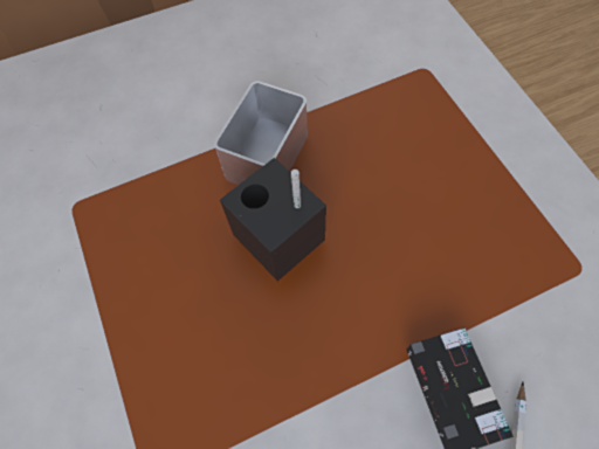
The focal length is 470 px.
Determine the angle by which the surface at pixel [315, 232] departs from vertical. 0 deg
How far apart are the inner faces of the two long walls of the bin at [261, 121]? 58 millimetres
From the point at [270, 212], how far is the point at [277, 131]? 158 millimetres
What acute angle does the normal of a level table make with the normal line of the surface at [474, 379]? 0 deg
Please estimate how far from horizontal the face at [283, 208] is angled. 0 deg
